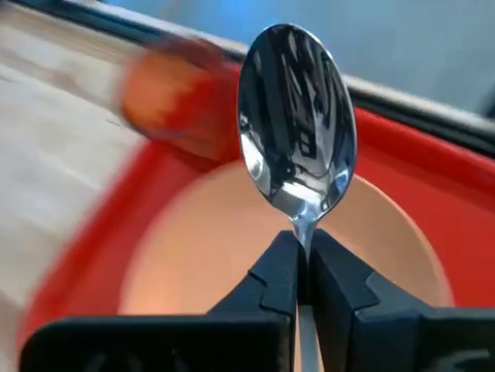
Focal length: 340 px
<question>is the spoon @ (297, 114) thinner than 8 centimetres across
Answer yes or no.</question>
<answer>Yes</answer>
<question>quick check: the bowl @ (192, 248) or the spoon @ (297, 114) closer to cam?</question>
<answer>The spoon is nearer the lens.</answer>
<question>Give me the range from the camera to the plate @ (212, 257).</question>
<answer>0.303 metres from the camera.</answer>
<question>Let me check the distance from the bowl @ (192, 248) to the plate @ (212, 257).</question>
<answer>About 0.021 metres, straight-line.</answer>
